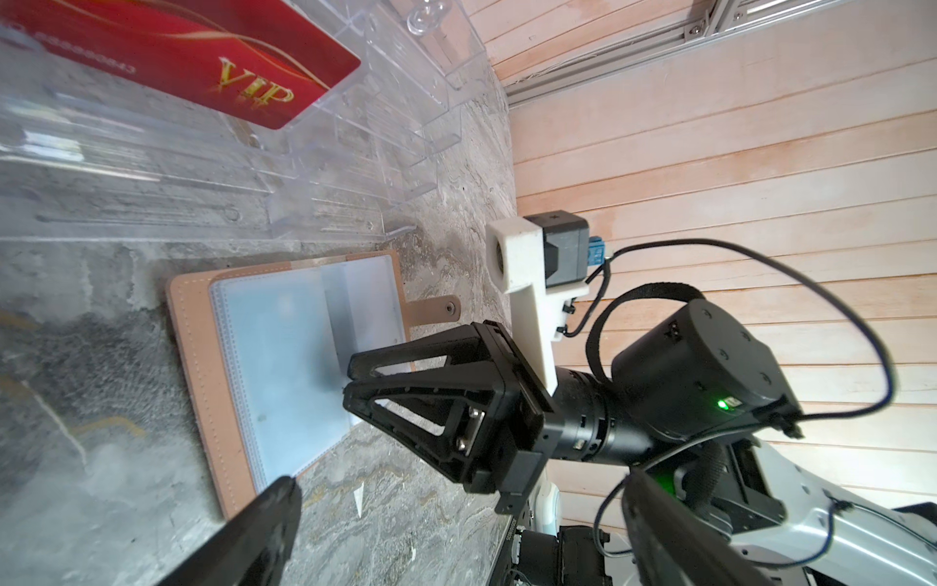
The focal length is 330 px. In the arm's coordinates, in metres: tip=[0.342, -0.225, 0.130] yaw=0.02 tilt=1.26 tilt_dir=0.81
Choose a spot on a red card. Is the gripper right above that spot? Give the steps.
Red card: pixel (238, 55)
Spot straight below the gripper: (224, 459)
Error right in the picture: about -0.052 m, ignoring height (the point only appears right of the landing spot because of the viewpoint)
Error up in the picture: about 0.120 m
Picture right, in the arm's axes = (cos(yaw), sin(yaw)) = (cos(0.02), sin(0.02)) = (1.000, 0.020)
Picture up, in the arm's axes = (-sin(yaw), cos(yaw)) = (-0.020, 1.000)
Move = error right * picture right + error up * picture up = -0.052 * (1.000, 0.020) + 0.120 * (-0.020, 1.000) = (-0.054, 0.119) m
Goal = tip + move = (0.342, -0.225) + (-0.054, 0.119) = (0.288, -0.106) m
Length of the move = sqrt((-0.054)^2 + 0.119^2) = 0.131 m
Lined up (within 0.02 m)? 0.131 >= 0.02, so no
